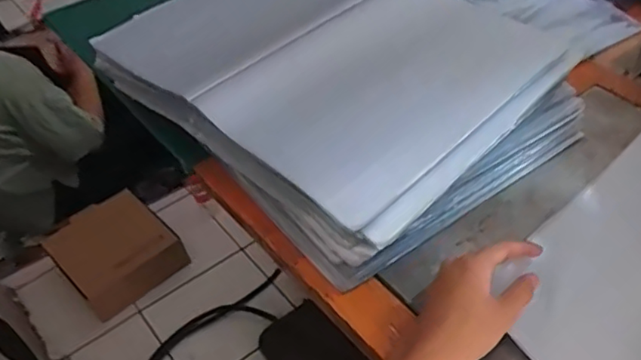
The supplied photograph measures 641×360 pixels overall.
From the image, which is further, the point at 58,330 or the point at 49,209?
the point at 49,209

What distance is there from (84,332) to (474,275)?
1289 mm

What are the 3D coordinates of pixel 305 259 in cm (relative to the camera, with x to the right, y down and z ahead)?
(-1.3, 7.6, 56.1)

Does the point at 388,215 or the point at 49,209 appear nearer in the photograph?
the point at 388,215

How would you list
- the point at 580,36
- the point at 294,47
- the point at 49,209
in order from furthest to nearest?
1. the point at 49,209
2. the point at 580,36
3. the point at 294,47

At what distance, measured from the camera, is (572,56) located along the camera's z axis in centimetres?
59.2

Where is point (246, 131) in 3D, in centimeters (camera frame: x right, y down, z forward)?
(-6.8, -4.6, 58.1)

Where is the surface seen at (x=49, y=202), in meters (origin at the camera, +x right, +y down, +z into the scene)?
(-0.741, 0.067, 1.769)

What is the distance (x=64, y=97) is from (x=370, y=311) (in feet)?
4.255

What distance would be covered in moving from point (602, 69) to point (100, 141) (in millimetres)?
1340

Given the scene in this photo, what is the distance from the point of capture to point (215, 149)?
0.611m

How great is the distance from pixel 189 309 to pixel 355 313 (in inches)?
42.31

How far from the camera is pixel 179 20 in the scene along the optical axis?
0.820m

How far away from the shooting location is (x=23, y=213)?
1.787 meters

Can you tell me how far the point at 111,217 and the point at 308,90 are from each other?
1154 millimetres

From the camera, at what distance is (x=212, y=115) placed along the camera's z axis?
0.594 metres

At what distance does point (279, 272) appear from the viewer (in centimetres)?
154.3

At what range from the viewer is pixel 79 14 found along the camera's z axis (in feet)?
3.372

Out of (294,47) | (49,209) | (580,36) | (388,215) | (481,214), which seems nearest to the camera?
(388,215)

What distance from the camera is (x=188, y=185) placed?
177.4 cm

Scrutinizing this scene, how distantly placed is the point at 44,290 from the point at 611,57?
146.3 cm

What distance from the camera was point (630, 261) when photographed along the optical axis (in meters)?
0.519

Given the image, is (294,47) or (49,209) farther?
(49,209)
